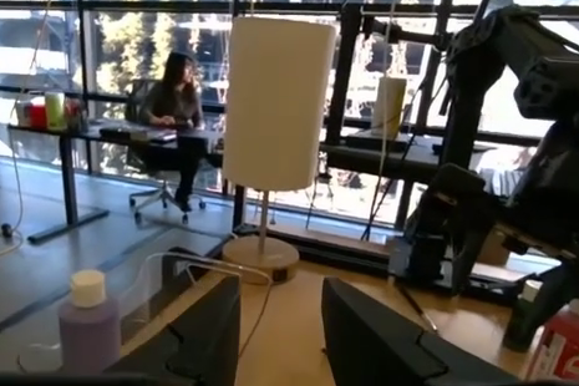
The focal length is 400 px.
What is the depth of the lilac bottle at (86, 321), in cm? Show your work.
Actual size: about 4.8 cm
Edge pixels: (58, 323), (119, 319)
Apparent size = sqrt((119 - 58)^2 + (323 - 319)^2) = 61 px
Distance from the camera = focal length * actual size / apparent size = 400 * 4.8 / 61 = 31.5 cm
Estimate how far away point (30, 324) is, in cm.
191.0
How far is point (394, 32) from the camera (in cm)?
116.3
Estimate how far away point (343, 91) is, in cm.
119.2
